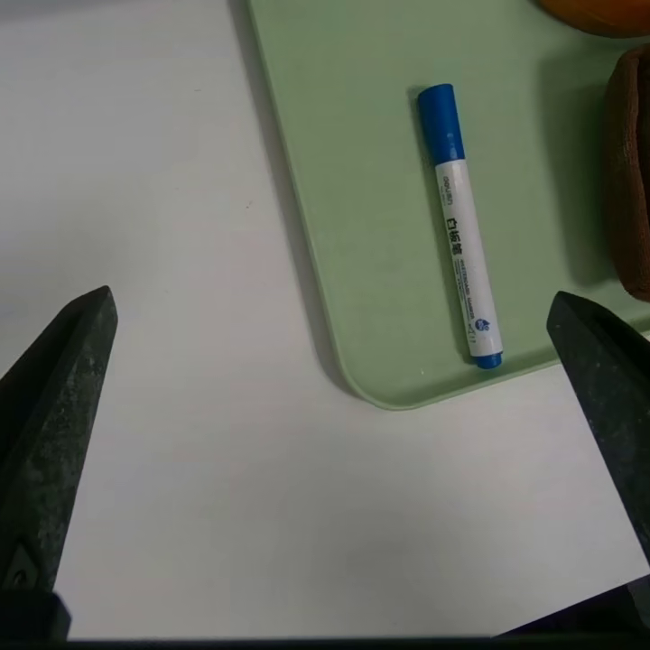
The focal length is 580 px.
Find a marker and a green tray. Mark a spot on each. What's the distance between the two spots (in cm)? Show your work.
Marker: pixel (434, 100), depth ~ 28.8 cm
Green tray: pixel (354, 52), depth ~ 29.4 cm
Offset in the image plane ~ 4.7 cm
Depth offset = 29.4 - 28.8 = 0.6 cm
Total distance = sqrt(offset in the image plane**2 + depth offset**2) = sqrt(4.7**2 + 0.6**2) = 4.7 cm
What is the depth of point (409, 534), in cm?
30.8
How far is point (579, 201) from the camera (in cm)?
32.1
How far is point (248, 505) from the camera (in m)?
0.290
